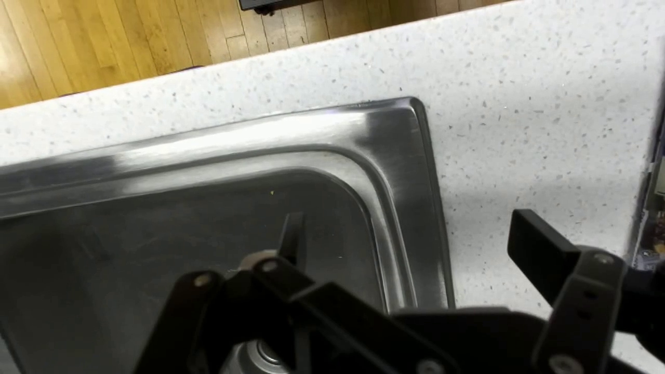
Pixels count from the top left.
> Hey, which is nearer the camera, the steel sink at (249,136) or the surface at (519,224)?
The surface at (519,224).
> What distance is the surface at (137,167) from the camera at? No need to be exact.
Approximately 25 centimeters.
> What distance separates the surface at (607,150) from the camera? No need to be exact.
Approximately 23 centimeters.
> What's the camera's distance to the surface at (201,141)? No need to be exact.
Approximately 24 centimeters.
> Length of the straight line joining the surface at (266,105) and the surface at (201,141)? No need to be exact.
Approximately 5 centimeters.
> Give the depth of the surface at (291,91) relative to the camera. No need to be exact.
Approximately 23 centimeters.
